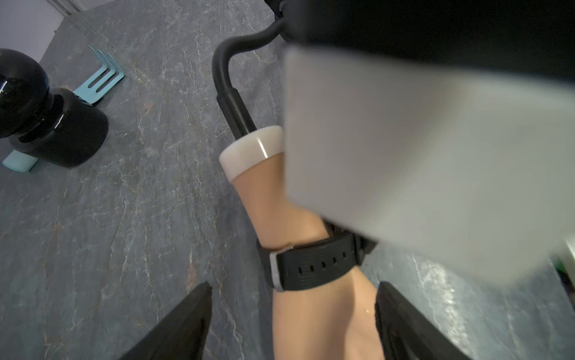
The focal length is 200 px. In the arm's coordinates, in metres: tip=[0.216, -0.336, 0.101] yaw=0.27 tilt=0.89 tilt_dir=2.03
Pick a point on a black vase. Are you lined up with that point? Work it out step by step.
Black vase: at (54, 128)
Spot straight below the gripper: (313, 281)
Gap right in the picture ≈ -0.302 m
Gap up in the picture ≈ 0.158 m
Picture right, in the arm's axes = (cos(yaw), sin(yaw)) = (cos(0.27), sin(0.27)) = (0.964, 0.267)
Picture up, in the arm's axes = (-sin(yaw), cos(yaw)) = (-0.267, 0.964)
Move = gap right × picture right + gap up × picture up = -0.302 × (0.964, 0.267) + 0.158 × (-0.267, 0.964) = (-0.333, 0.072) m
Target = tip + move = (0.216, -0.336) + (-0.333, 0.072) = (-0.117, -0.264) m
Distance to move = √((-0.333)² + 0.072²) = 0.341 m
Lined up (within 0.02 m)? 0.341 ≥ 0.02, so no
